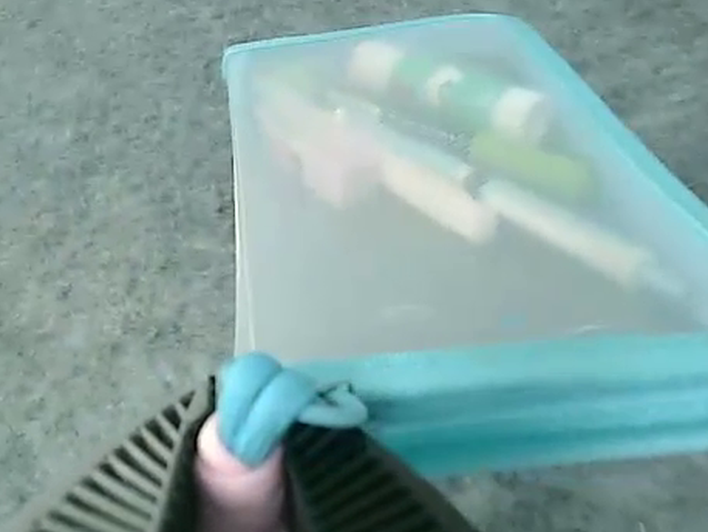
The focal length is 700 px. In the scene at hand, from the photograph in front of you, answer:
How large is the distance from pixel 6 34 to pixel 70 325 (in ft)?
0.62

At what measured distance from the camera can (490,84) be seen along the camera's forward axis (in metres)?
0.26

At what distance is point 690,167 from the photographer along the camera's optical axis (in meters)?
0.25

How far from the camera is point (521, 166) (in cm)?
23.3

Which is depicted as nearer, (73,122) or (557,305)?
(557,305)

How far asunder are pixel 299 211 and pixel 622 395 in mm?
129

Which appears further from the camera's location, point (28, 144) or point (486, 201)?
point (28, 144)

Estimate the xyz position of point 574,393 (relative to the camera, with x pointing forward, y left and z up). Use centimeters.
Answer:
(13.0, -4.0, -2.3)

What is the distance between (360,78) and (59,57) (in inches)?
6.47

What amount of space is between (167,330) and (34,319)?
0.181 feet

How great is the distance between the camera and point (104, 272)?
0.26m

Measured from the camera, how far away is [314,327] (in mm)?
208

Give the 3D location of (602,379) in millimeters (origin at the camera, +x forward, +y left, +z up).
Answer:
(129, -44, -20)

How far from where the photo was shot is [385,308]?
20.8 centimetres

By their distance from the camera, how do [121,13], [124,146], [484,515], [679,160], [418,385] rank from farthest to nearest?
[121,13] > [124,146] > [679,160] > [484,515] > [418,385]

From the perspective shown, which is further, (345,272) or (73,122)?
(73,122)

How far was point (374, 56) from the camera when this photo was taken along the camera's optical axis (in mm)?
276

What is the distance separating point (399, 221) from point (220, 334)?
0.07 meters

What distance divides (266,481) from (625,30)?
0.26 meters

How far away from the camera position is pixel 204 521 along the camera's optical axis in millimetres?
110

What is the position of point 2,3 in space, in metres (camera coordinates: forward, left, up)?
(0.366, 0.190, 0.141)

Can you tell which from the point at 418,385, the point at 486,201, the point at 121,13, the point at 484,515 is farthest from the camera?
the point at 121,13

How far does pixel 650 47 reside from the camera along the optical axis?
0.29 m
